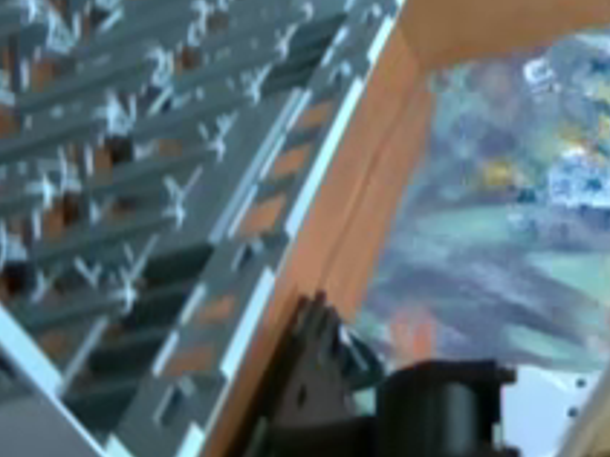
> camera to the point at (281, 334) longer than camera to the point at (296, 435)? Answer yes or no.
Yes
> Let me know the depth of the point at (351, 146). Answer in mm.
808
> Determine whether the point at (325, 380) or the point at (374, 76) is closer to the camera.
point at (325, 380)
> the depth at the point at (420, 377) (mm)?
496
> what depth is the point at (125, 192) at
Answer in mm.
527
